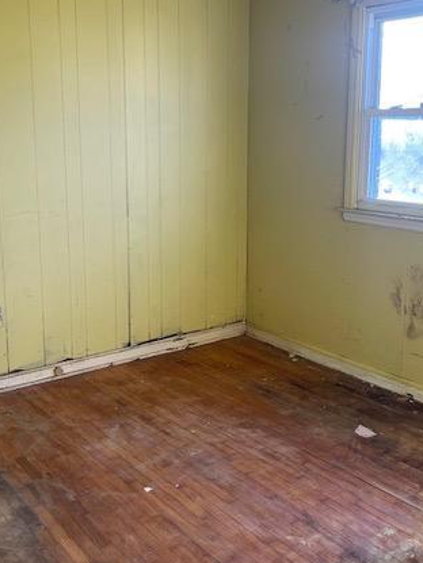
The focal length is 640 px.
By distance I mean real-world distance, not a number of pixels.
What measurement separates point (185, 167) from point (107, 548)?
2496 millimetres

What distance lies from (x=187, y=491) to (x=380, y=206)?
6.34 feet

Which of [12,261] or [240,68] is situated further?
[240,68]

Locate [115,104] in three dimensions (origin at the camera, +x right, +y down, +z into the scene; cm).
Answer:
(-56, -104, 372)

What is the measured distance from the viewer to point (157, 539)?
2372mm

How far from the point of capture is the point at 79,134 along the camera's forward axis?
3606mm

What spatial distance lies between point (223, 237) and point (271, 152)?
66 centimetres

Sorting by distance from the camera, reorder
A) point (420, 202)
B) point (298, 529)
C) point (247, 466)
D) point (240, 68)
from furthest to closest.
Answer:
point (240, 68)
point (420, 202)
point (247, 466)
point (298, 529)

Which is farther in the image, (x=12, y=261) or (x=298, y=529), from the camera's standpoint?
(x=12, y=261)

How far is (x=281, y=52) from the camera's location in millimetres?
4064

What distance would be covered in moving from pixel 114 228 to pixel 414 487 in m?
2.16

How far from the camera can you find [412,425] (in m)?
3.32

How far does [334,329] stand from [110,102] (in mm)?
1940

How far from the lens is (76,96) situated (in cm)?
355

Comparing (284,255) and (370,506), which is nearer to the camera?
(370,506)

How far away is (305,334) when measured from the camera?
167 inches

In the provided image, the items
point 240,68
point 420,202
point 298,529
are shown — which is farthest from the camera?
point 240,68

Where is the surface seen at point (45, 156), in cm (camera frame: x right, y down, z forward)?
(-93, -70, 350)

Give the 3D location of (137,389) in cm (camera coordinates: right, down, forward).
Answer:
(-43, 62, 369)

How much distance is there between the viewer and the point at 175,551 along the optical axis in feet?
7.58

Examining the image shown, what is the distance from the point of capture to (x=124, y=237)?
12.9ft

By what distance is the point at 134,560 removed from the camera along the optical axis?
2249mm

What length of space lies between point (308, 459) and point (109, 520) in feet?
3.19
